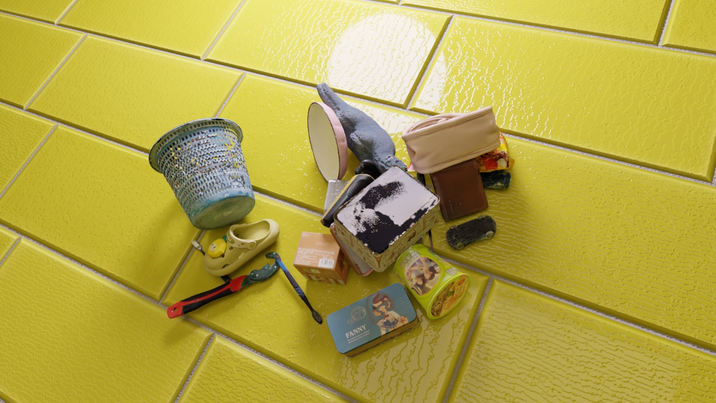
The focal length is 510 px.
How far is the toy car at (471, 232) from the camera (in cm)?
107.0
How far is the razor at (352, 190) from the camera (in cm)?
107.2
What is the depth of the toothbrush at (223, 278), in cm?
118.3
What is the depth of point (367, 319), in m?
0.986
